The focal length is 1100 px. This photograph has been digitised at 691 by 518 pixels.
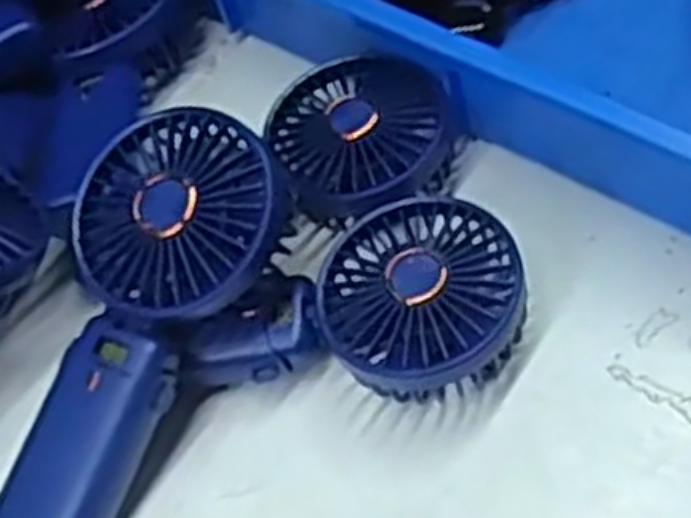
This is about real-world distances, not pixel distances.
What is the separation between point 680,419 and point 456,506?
10.0cm

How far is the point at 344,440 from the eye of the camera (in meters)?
0.482

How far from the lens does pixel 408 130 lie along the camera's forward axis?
531 mm

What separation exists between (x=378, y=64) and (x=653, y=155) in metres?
0.155

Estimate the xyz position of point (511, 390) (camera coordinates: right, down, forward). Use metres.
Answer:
(0.073, 0.057, 0.481)

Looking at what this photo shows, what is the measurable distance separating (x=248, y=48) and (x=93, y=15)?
0.084 meters

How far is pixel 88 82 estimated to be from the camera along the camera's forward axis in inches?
22.33

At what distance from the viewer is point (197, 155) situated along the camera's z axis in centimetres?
47.3

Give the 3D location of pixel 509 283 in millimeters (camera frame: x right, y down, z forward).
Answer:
(69, 10, 461)

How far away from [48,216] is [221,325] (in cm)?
9.4

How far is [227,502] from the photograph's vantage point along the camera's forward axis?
1.569ft

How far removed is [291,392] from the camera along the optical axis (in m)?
0.497

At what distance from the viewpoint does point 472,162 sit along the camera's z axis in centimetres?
55.5

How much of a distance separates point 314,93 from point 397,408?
6.57 inches

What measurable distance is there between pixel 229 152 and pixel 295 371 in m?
0.100

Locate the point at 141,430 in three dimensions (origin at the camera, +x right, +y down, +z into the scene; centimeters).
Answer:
(-7.8, 6.7, 47.0)

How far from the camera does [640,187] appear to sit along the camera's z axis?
49.3 centimetres

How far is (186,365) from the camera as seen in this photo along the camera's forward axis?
1.601 feet
